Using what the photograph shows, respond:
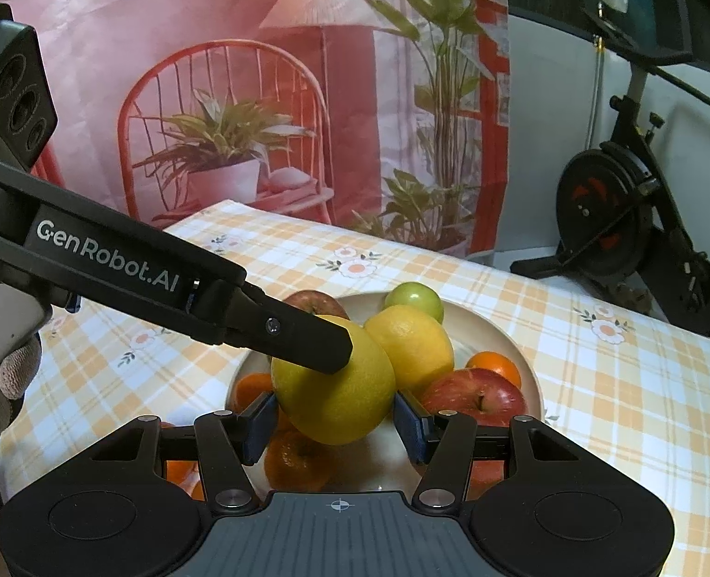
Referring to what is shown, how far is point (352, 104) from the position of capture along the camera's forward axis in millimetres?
634

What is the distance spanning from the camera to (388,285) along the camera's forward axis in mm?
339

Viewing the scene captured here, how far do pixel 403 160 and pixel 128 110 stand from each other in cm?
58.2

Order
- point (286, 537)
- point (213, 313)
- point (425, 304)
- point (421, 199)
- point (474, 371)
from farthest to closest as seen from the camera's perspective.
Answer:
point (421, 199), point (425, 304), point (474, 371), point (213, 313), point (286, 537)

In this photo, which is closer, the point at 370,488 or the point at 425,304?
the point at 370,488

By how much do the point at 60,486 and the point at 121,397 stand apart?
23.1 centimetres

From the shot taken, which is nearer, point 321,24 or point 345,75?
point 321,24

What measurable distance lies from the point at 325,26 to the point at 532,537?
28.74 inches

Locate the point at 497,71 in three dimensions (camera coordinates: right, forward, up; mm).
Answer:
(360, 689, 550)

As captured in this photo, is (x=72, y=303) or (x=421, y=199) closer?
(x=72, y=303)

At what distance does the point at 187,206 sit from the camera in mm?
609

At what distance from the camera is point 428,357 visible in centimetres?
18.4

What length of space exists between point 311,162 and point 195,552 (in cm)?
70.1

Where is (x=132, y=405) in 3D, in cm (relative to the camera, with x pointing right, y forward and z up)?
(-17.4, 21.9, -8.9)

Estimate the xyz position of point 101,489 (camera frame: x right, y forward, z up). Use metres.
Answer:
(-0.049, 0.045, -0.038)

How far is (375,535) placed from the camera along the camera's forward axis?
4.6 centimetres

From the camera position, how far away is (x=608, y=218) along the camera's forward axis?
91.5 centimetres

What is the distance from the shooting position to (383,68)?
2.003ft

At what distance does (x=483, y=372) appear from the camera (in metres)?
0.162

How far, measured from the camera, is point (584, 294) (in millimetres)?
1110

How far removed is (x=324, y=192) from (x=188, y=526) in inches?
28.24

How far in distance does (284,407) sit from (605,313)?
328 mm

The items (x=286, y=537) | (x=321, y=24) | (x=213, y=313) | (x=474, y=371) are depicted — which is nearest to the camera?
(x=286, y=537)
